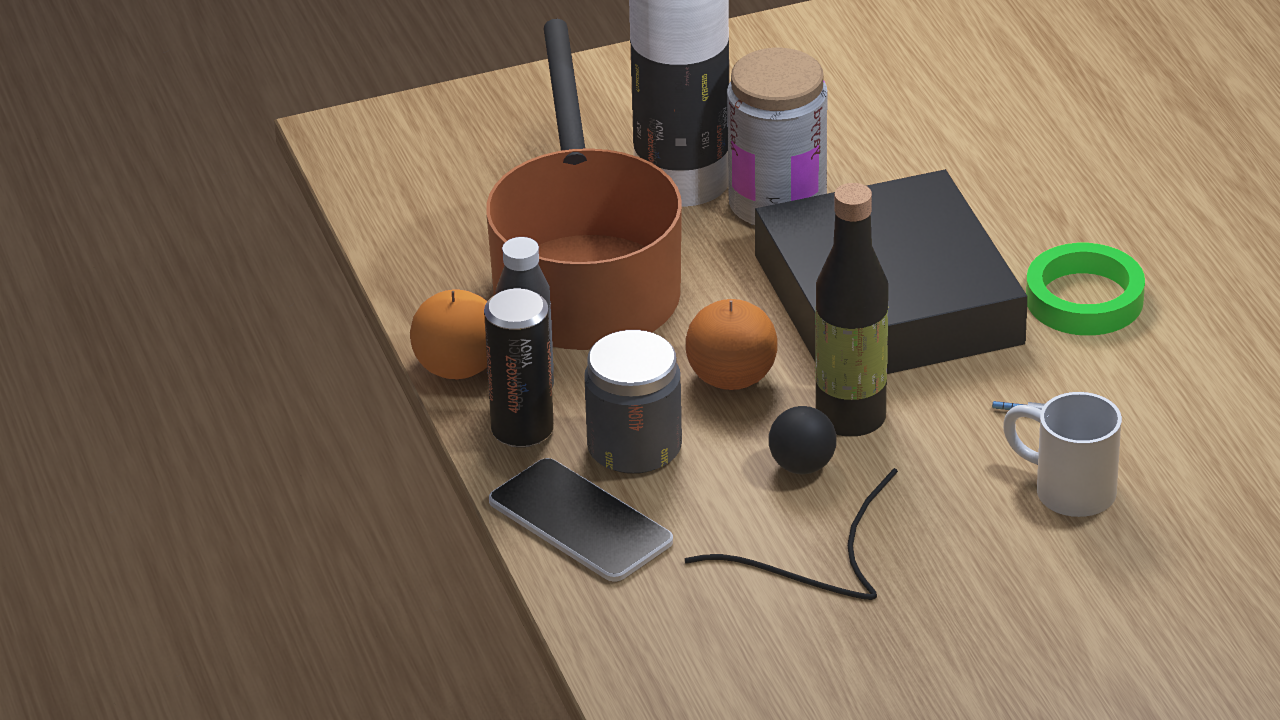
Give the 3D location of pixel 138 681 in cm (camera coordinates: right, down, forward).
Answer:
(-55.7, 35.7, 455.7)

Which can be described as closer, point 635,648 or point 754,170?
point 635,648

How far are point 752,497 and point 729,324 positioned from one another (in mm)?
160

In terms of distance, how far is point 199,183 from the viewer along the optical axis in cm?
529.7

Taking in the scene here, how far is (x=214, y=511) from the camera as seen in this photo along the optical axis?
478.3cm

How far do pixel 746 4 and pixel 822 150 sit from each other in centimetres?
196.5

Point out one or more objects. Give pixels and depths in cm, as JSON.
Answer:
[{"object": "can", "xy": [519, 367], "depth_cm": 339.3}, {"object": "ball", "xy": [802, 440], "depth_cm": 337.7}]

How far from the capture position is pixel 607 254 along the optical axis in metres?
3.65

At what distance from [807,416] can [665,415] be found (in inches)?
4.62

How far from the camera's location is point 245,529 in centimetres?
475.6

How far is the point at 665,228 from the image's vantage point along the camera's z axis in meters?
3.62

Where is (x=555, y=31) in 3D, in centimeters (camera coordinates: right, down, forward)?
(-7.7, -29.8, 372.3)

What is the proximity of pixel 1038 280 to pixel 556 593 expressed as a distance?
55.9cm

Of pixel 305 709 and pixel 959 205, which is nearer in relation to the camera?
pixel 959 205

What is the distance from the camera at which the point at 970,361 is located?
3528 millimetres

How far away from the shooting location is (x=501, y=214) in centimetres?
360.6

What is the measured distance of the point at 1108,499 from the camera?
3.37 meters

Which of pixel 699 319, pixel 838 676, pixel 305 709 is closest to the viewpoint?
pixel 838 676
